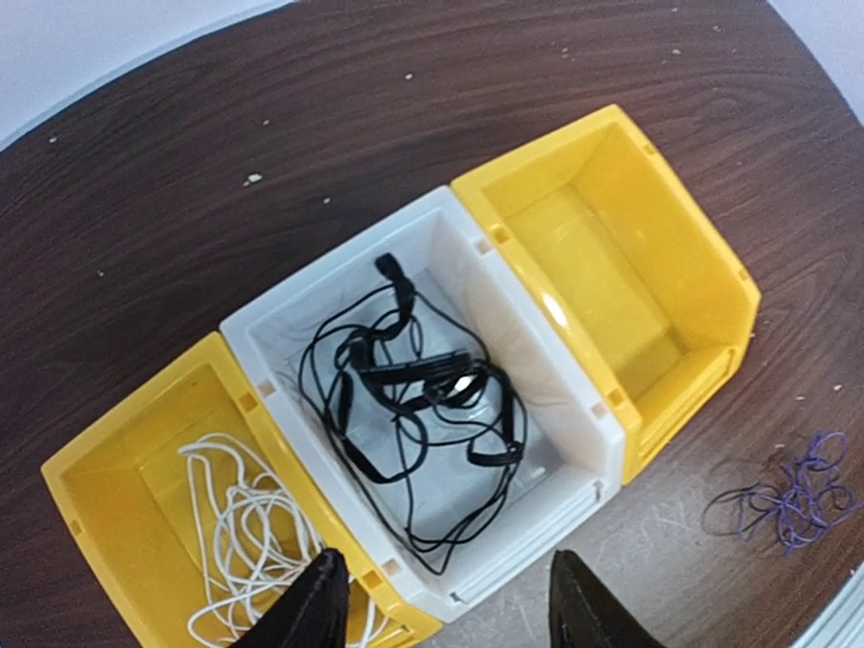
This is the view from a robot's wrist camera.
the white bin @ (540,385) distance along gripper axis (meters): 0.13
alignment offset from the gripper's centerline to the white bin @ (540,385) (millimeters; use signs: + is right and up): +45, -24
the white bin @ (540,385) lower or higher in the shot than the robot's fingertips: higher
